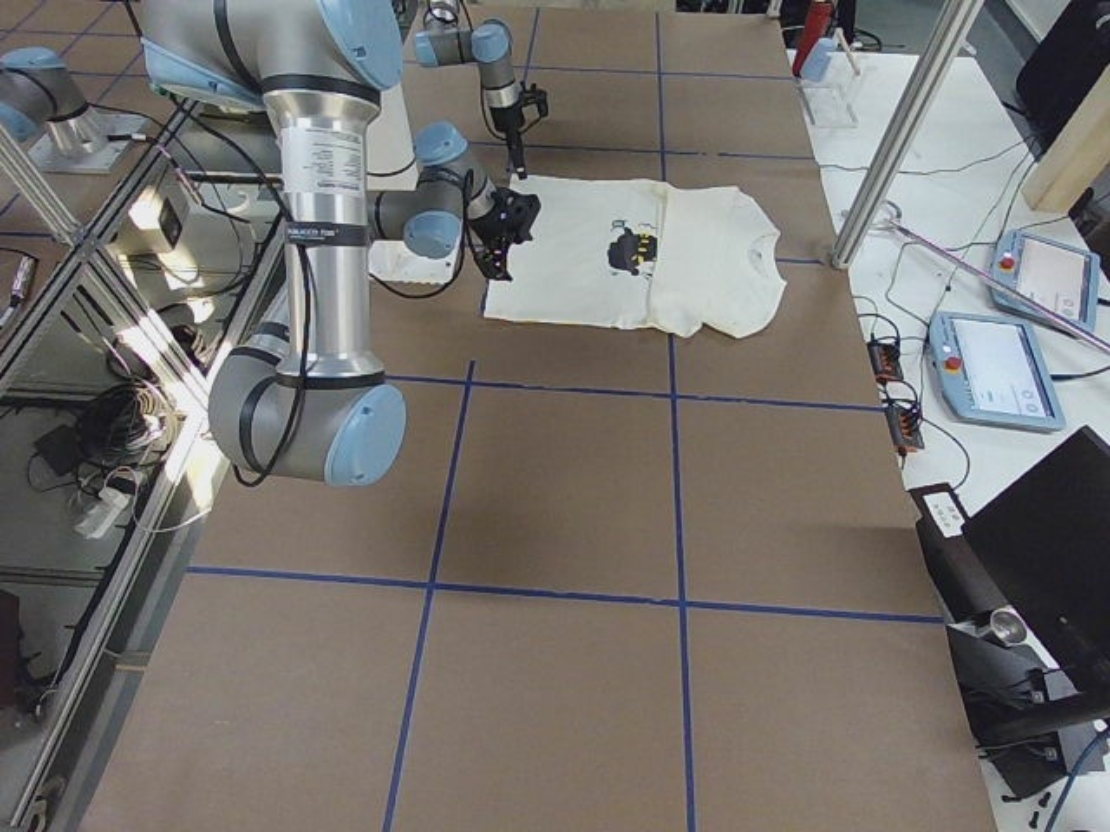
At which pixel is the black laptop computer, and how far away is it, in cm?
(1046, 539), 86.3 cm
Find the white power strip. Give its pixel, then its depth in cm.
(110, 503), 184.3 cm
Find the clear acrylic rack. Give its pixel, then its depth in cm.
(831, 101), 201.1 cm
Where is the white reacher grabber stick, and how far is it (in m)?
(1050, 312), 1.439 m
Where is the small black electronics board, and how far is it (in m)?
(885, 354), 1.377 m
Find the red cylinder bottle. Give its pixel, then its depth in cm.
(816, 28), 197.5 cm
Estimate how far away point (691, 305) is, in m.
1.346
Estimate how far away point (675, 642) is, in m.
0.974
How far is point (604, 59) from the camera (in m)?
1.982
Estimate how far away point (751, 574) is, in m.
1.032
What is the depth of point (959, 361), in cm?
137.1
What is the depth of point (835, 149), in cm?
187.9
